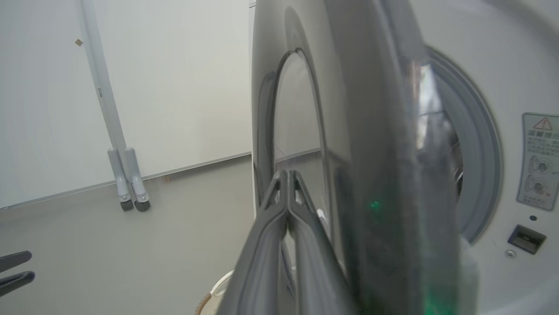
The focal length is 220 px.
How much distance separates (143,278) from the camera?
68.2 cm

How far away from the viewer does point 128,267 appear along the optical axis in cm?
70.6

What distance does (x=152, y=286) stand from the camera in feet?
2.15

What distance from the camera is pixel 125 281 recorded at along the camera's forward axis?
2.179 ft

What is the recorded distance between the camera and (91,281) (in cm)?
62.7

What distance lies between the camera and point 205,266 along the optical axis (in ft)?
2.27

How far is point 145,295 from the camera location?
62.6 cm

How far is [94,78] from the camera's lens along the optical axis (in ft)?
2.51
